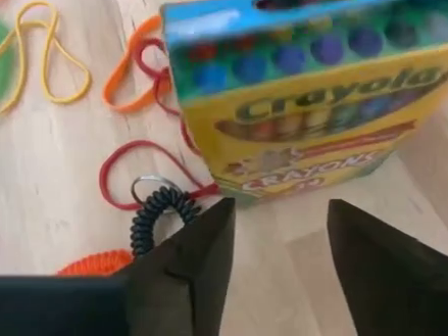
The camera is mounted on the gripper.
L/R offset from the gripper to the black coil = 51 mm to the left.
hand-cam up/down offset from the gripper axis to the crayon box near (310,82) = 46 mm up.
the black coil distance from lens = 152 mm.
